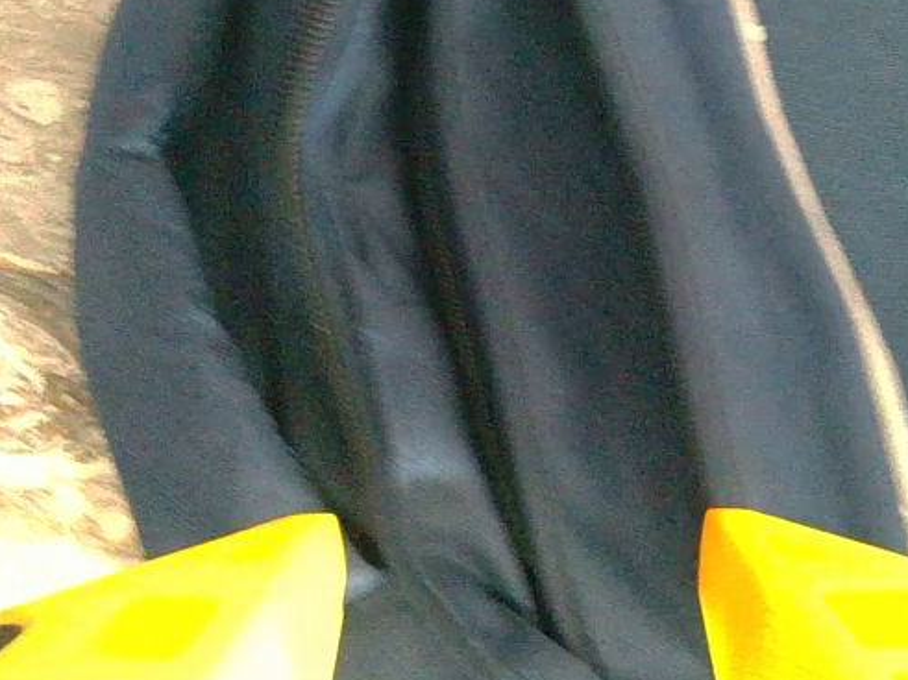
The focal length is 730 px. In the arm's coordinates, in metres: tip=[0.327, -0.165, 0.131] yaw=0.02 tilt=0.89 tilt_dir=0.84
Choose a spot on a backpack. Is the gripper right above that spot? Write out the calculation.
Backpack: pixel (559, 196)
Where the gripper would land: (288, 488)
Error right in the picture ≈ 0.044 m
Error up in the picture ≈ 0.061 m
Picture right, in the arm's axes = (cos(yaw), sin(yaw)) = (cos(0.02), sin(0.02)) = (1.000, 0.020)
Picture up, in the arm's axes = (-sin(yaw), cos(yaw)) = (-0.020, 1.000)
Move = error right * picture right + error up * picture up = 0.044 * (1.000, 0.020) + 0.061 * (-0.020, 1.000) = (0.043, 0.062) m
Goal = tip + move = (0.327, -0.165) + (0.043, 0.062) = (0.370, -0.103) m
Length of the move = sqrt(0.043^2 + 0.062^2) = 0.075 m
Lined up (within 0.02 m)? 0.075 >= 0.02, so no
